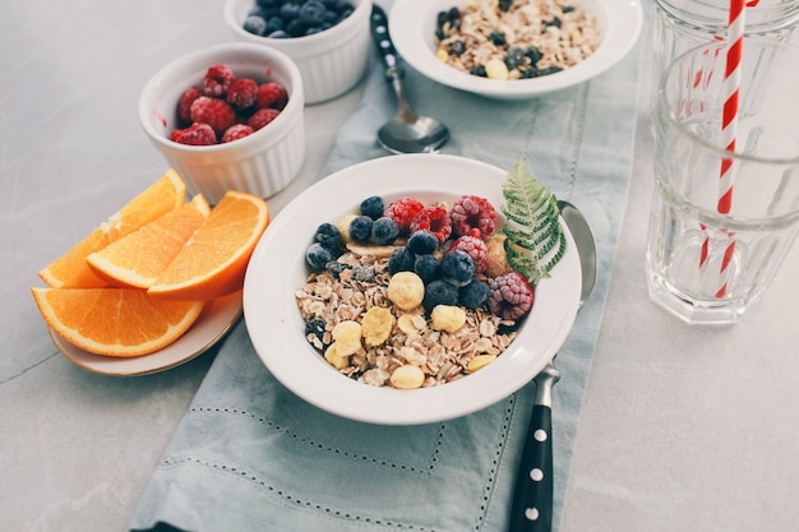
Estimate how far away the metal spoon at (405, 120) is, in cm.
53.4
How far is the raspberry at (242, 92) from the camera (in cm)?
50.9
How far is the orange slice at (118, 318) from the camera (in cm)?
42.7
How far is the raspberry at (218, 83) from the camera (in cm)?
52.0
